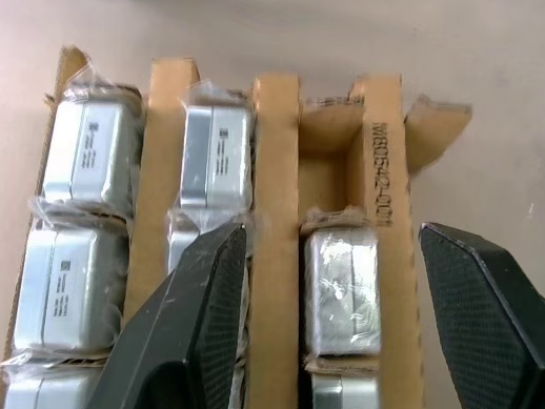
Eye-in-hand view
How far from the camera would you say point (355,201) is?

17.2 cm

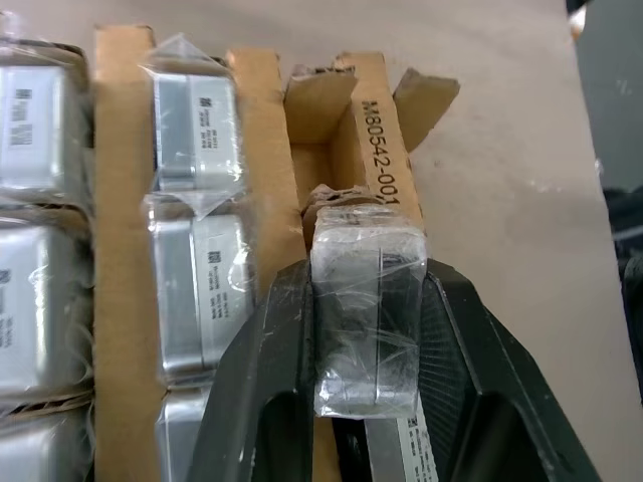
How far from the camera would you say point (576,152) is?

22.4 cm

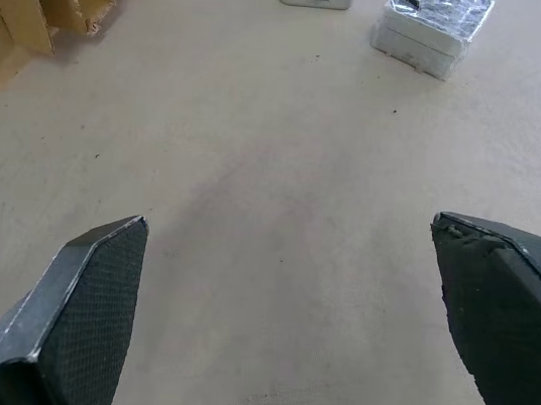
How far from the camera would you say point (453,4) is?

19.1 cm

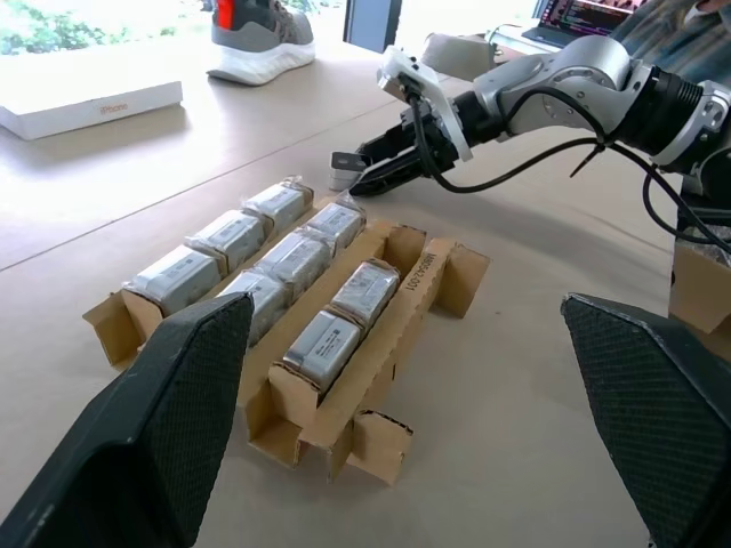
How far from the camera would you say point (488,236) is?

38.6 cm

